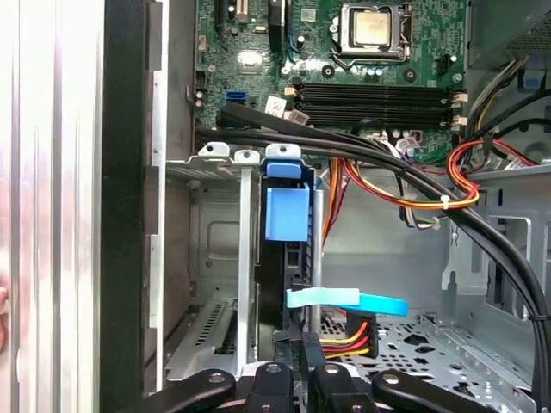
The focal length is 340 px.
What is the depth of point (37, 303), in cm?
32.8
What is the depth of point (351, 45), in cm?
30.2
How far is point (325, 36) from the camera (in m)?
0.307
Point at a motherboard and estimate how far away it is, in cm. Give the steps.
Pixel: (345, 62)
Edge pixels: (196, 75), (462, 82)
Size in pixels = √((462 - 196)² + (82 - 75)²) = 266 px
Actual size ≈ 24.2 cm
Distance = focal length · actual size / size in pixels = 340 · 24.2 / 266 = 30.9 cm
